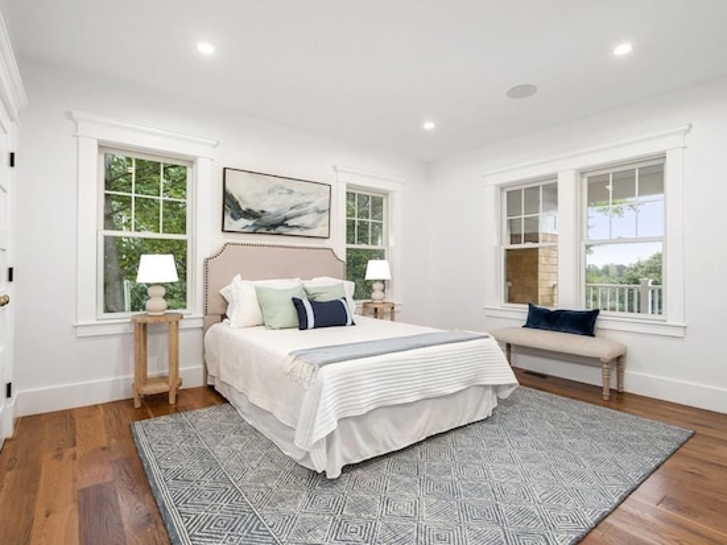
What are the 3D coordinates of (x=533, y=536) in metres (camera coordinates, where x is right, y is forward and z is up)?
(0.71, 1.68, -1.10)

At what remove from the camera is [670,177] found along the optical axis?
3.45 m

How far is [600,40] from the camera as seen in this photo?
268 cm

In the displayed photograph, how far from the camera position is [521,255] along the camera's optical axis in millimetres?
4730

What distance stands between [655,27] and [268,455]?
359 centimetres

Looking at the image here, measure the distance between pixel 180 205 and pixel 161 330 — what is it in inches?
46.6

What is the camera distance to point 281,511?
1.86m

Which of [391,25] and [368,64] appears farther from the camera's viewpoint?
[368,64]

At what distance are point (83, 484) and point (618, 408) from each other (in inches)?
145

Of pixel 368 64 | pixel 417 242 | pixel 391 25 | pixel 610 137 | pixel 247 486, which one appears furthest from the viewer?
pixel 417 242

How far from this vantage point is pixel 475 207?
501cm

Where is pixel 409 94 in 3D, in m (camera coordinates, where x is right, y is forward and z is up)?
(0.41, 3.57, 1.58)

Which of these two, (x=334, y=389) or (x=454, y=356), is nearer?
(x=334, y=389)

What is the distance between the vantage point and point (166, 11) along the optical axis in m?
2.47

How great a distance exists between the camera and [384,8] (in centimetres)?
241

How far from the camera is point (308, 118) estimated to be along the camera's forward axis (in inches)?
163

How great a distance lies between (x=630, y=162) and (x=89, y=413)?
514 cm

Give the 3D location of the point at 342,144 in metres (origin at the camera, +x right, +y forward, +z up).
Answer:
(-0.25, 4.77, 1.51)

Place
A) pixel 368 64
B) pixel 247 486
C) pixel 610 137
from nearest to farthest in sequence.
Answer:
pixel 247 486, pixel 368 64, pixel 610 137

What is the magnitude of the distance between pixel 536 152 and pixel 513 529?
3844 mm

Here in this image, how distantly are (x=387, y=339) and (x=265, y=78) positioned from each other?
2.32m

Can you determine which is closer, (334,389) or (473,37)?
(334,389)

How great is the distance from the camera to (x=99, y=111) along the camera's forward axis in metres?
3.35
